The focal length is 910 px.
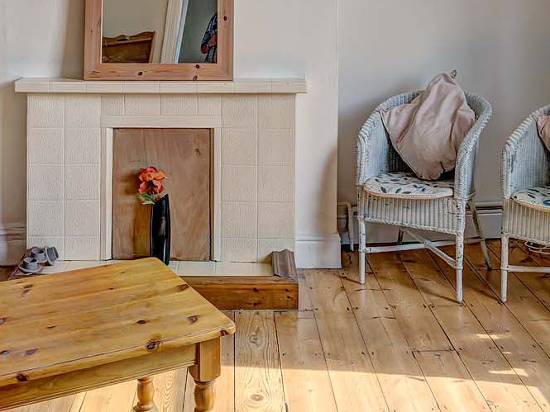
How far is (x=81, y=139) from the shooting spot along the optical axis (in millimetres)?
3878

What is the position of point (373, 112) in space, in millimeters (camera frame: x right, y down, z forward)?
(448, -428, 4134)

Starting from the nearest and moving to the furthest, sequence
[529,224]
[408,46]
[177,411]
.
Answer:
[177,411]
[529,224]
[408,46]

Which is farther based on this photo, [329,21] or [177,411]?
[329,21]

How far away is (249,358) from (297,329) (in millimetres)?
325

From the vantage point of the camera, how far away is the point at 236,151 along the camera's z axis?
12.8 ft

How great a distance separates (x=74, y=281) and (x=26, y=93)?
171 centimetres

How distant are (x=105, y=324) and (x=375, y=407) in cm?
103

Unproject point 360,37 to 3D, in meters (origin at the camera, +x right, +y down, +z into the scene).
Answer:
(0.41, -0.81, 4.30)

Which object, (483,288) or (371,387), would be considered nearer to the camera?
(371,387)

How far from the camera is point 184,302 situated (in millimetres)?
2207

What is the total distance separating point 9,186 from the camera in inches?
162

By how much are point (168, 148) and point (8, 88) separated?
2.51 ft

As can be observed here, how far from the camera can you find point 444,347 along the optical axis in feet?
10.6

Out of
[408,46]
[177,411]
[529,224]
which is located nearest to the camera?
[177,411]

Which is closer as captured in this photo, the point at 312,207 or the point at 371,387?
the point at 371,387

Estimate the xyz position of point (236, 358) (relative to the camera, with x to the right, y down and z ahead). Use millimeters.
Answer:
(-128, 506, 3147)

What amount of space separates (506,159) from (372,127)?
63 centimetres

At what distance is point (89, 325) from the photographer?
6.81 feet

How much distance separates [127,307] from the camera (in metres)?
2.18

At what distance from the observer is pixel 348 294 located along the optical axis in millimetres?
3802

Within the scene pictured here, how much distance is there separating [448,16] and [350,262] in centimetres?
127

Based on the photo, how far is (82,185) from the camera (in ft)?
12.9
